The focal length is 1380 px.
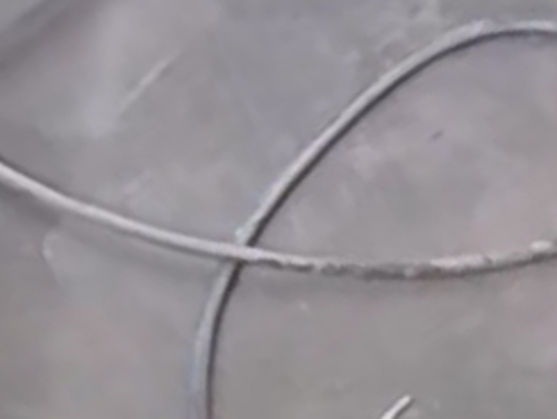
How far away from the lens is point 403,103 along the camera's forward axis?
63.5cm

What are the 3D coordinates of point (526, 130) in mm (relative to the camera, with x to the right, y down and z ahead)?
(113, -36, 625)

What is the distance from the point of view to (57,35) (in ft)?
2.157

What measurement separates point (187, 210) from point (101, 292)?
52 millimetres

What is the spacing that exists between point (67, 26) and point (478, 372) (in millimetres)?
250

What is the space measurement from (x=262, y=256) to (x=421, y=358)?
83 mm

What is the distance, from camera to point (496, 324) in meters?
0.600

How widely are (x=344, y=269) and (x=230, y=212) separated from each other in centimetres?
5.9

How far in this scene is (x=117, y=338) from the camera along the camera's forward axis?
24.18 inches

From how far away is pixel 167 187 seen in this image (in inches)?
25.10

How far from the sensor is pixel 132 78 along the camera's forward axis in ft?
2.145

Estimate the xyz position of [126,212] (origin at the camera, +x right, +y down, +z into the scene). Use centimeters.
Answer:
(-6.8, 0.1, 63.3)

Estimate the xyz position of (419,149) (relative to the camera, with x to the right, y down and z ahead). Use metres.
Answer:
(0.064, -0.028, 0.631)

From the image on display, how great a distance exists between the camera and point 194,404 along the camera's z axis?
1.966ft

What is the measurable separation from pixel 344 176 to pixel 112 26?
130 mm

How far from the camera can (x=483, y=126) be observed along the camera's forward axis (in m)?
0.628

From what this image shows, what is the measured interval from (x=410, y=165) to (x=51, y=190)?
0.161 m

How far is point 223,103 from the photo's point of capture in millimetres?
649
